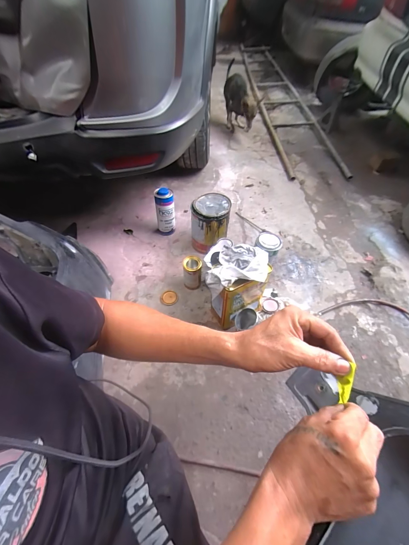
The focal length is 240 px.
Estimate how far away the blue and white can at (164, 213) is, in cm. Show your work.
Opposite edges: (162, 187), (168, 234)
Physical size ≈ 22.3 cm
Apparent size = √((168 - 162)² + (234 - 187)²) = 47 px
Depth = focal length × physical size / apparent size = 240 × 22.3 / 47 = 113.9 cm
